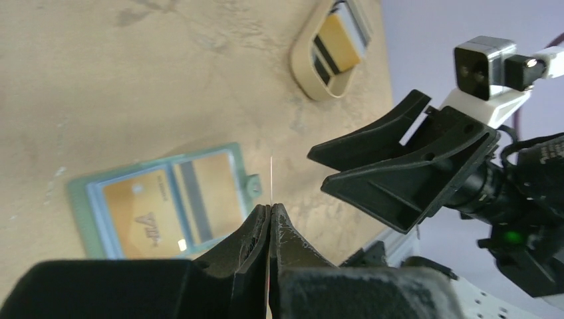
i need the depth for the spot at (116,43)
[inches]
10.0 in
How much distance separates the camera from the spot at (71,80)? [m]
0.229 m
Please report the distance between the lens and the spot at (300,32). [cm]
43.9 cm
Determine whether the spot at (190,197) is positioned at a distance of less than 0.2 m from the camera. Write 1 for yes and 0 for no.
0
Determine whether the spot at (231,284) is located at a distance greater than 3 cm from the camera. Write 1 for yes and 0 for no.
1
